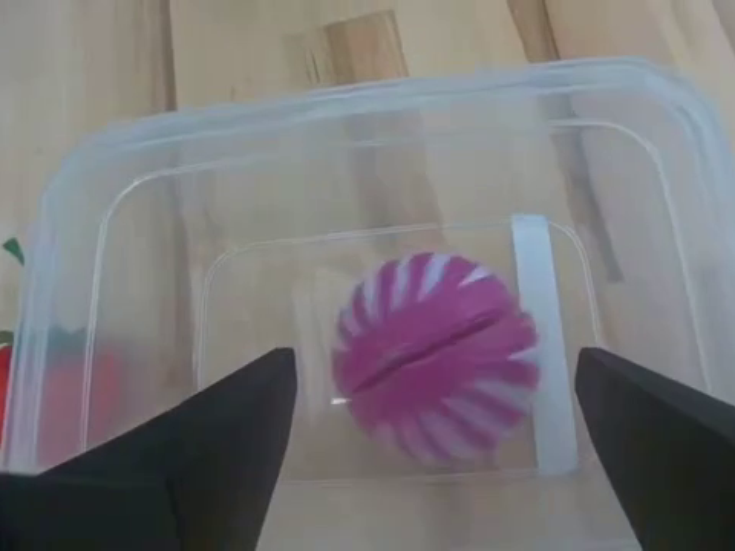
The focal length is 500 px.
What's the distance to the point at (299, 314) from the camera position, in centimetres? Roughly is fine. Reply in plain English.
The camera is separated from the point at (299, 314) by 17 centimetres.
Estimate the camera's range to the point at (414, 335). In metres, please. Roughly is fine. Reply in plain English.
The z-distance from the camera to the point at (414, 335) is 0.12 metres.
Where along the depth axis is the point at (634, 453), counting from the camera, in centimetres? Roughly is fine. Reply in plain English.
The z-distance from the camera to the point at (634, 453) is 8 centimetres.
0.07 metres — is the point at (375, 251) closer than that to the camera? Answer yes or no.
no
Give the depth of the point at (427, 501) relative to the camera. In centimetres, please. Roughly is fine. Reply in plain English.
The estimated depth of the point at (427, 501) from the camera is 15 centimetres.
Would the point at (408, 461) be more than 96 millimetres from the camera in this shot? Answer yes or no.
yes
